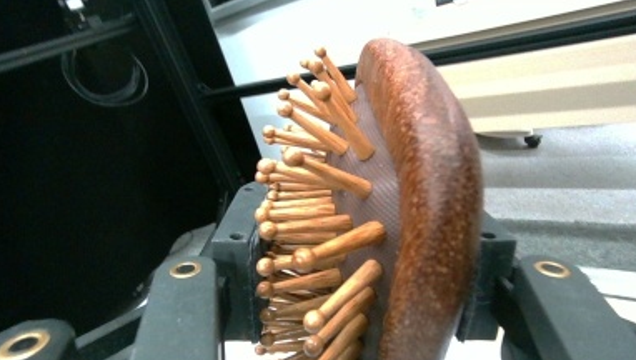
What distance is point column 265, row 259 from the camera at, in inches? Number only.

3.4

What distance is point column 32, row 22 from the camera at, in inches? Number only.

42.5

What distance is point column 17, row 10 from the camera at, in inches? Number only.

41.4

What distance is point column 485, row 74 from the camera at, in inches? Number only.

46.2

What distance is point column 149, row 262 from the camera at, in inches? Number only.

56.8

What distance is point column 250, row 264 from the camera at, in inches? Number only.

3.3

